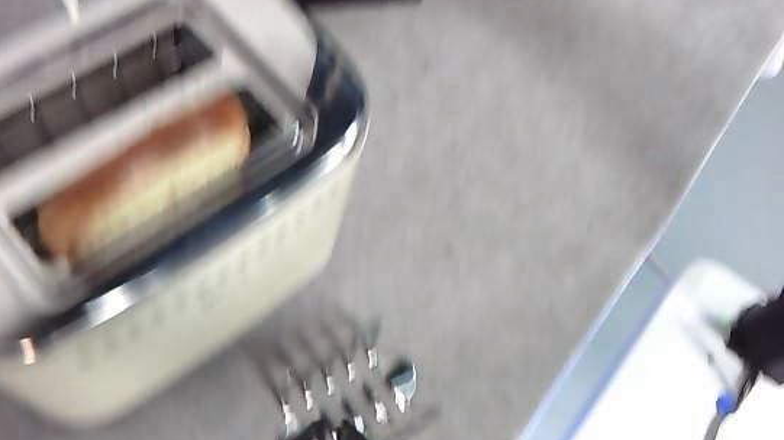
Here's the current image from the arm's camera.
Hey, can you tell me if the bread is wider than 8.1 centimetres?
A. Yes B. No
B

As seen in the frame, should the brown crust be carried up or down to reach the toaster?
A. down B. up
B

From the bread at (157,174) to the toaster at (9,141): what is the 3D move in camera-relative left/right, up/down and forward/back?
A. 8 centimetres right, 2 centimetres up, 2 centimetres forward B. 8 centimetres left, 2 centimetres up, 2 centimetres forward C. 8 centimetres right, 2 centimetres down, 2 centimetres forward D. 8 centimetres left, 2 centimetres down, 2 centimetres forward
B

